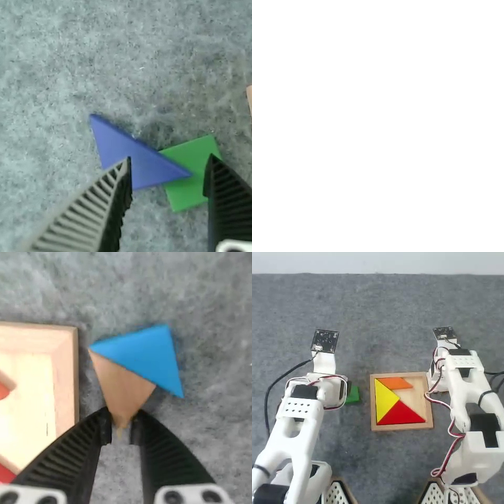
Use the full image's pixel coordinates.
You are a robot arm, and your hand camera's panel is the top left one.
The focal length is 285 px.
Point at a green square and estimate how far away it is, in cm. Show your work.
Pixel: (193, 173)
Opposite edges: (183, 143), (203, 203)
Apparent size = √((203 − 183)² + (203 − 143)²) = 63 px
Actual size ≈ 3.5 cm
Depth = focal length × actual size / apparent size = 285 × 3.5 / 63 = 15.8 cm
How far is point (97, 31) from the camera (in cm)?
17.8
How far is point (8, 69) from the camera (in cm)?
17.6
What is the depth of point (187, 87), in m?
0.175
